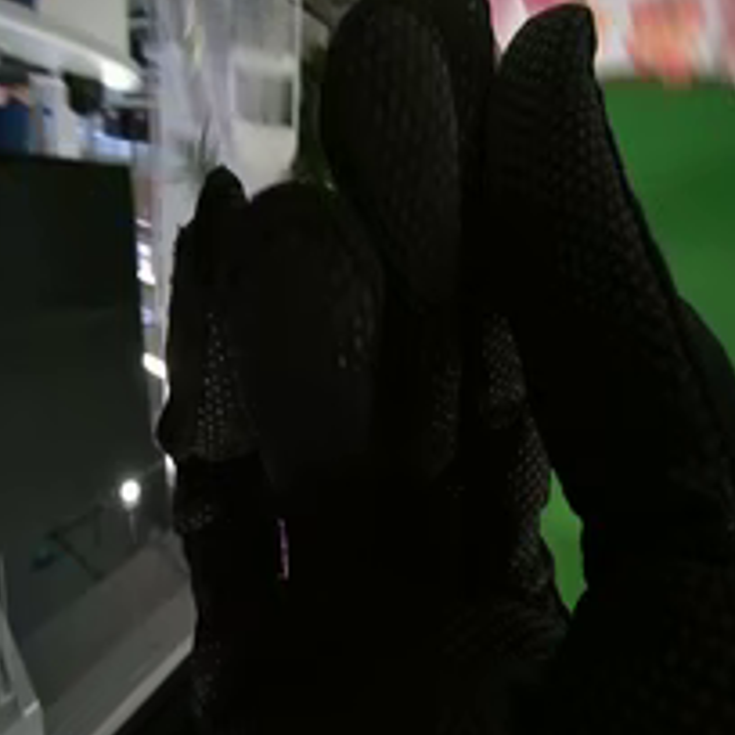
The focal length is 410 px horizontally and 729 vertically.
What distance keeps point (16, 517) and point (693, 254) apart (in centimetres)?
152.0

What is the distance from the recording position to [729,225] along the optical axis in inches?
39.50

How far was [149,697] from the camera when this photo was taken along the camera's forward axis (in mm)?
2612

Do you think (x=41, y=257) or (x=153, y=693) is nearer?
(x=41, y=257)

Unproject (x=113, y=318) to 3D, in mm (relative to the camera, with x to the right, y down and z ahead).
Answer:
(-492, -53, 798)

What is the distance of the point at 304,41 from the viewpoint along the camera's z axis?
106.71 inches

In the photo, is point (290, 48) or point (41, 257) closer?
point (41, 257)

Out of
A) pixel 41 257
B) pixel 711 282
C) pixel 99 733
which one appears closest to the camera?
pixel 41 257

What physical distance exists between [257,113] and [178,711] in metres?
2.304

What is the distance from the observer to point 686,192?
3.415 feet

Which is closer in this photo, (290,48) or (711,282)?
(711,282)

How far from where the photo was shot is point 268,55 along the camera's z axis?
8.243 ft

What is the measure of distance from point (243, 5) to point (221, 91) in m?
0.326

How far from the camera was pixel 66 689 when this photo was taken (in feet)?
8.249

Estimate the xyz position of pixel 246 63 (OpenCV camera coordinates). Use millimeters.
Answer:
(-743, -1058, 2523)

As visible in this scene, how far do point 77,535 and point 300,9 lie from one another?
113.94 inches

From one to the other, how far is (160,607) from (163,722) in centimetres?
42.4

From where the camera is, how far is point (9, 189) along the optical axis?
656 mm

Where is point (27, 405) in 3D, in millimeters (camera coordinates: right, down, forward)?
(-564, 35, 685)

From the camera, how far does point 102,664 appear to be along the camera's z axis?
8.562 feet

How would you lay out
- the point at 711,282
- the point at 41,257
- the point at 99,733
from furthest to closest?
the point at 99,733 > the point at 711,282 > the point at 41,257

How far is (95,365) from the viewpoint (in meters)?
0.774

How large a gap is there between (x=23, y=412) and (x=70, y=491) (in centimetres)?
10.9
